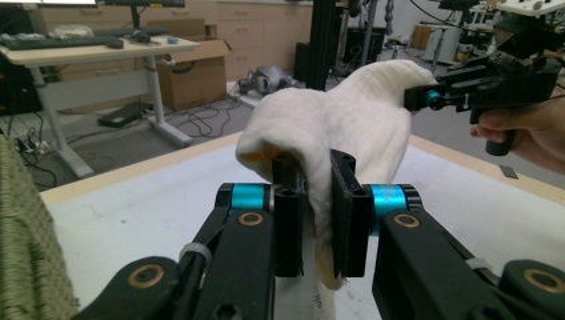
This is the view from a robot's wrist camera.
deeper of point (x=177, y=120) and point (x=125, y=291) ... point (x=177, y=120)
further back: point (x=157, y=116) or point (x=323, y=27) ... point (x=157, y=116)
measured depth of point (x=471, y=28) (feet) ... 11.3
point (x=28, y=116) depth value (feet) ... 7.0
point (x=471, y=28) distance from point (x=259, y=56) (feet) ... 8.5
